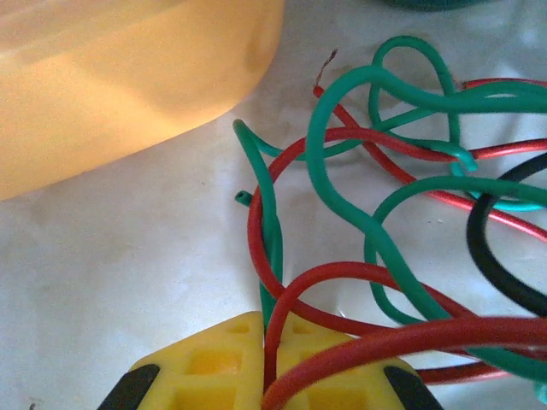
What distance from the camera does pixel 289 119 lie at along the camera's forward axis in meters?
0.113

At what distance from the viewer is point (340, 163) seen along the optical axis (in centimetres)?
10.9

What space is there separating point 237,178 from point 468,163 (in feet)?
0.233

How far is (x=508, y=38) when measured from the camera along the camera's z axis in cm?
11.6

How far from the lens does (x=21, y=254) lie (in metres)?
0.107

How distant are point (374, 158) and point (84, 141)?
8.3 cm

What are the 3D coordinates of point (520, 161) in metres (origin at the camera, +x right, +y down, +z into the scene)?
(0.080, -0.015, 0.106)

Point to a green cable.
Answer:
[272,231]

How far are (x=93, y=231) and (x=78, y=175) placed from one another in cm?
2.1

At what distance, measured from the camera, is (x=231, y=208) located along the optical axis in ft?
0.351

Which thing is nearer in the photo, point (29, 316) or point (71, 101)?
point (71, 101)

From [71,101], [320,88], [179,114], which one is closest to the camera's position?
[71,101]

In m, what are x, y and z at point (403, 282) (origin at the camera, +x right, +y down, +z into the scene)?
(0.025, 0.014, 0.063)

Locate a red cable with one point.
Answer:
(275, 330)

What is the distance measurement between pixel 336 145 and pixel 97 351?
0.315 feet

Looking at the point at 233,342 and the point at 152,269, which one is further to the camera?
the point at 152,269

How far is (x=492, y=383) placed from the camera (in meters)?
0.092

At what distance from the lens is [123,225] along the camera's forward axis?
10.7cm

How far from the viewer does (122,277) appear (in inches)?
4.08
